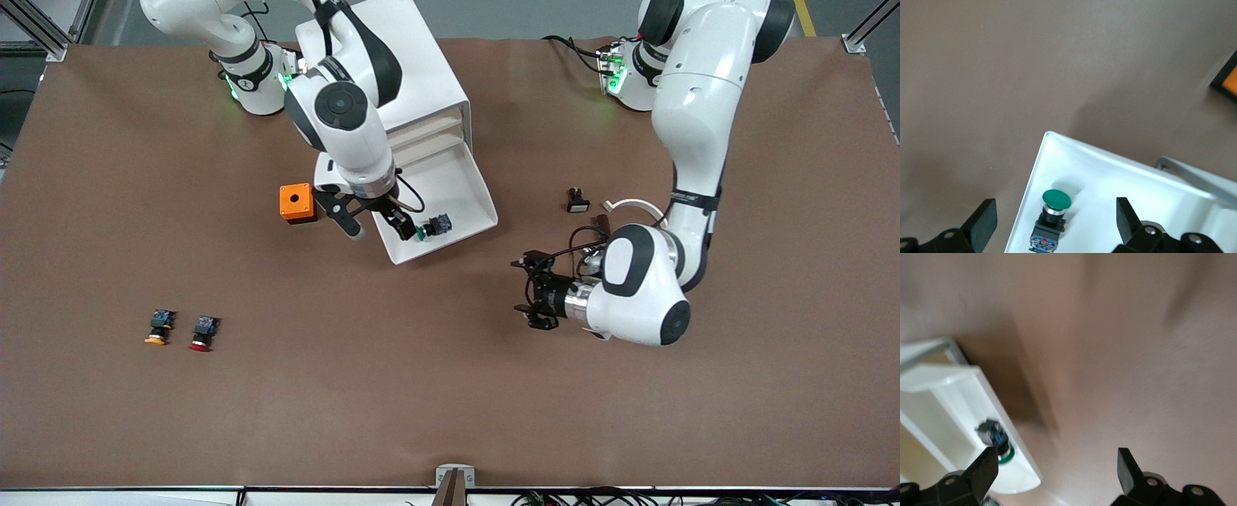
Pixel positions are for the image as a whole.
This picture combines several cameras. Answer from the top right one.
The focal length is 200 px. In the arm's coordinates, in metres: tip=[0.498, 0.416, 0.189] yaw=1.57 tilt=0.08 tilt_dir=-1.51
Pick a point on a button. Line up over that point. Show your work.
Button: at (1056, 208)
Where the gripper would land: (1067, 162)
Offset right in the image ≈ -0.012 m
Offset up in the image ≈ -0.045 m
Image right, in the arm's axes = (cos(yaw), sin(yaw)) = (cos(1.57), sin(1.57)) = (0.001, 1.000)
Image up, in the arm's axes = (-sin(yaw), cos(yaw)) = (-1.000, 0.001)
Move = offset right × image right + offset up × image up = -0.012 × (0.001, 1.000) + (-0.045) × (-1.000, 0.001) = (0.045, -0.012) m
Target = tip + move = (0.498, 0.416) + (0.045, -0.012) = (0.543, 0.404) m
Distance to move = √(0.045² + (-0.012)²) = 0.047 m
Lined up before moving (within 0.02 m)? 0.047 ≥ 0.02, so no
